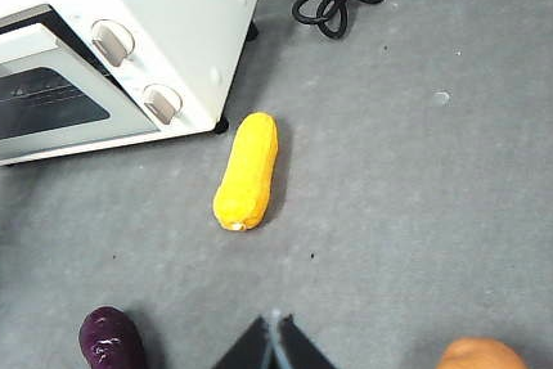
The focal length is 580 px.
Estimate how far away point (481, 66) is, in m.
0.50
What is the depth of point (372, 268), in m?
0.44
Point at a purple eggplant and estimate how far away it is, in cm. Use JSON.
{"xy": [108, 336], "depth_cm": 46.8}
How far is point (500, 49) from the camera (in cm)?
50.5
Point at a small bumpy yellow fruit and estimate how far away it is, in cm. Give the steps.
Pixel: (243, 194)
Edges: (228, 165), (271, 179)
Size in the image = √((271 − 228)² + (179 − 165)²) = 45 px
Real size ≈ 4.1 cm
Distance = focal length × real size / size in the image = 580 × 4.1 / 45 = 52.8 cm
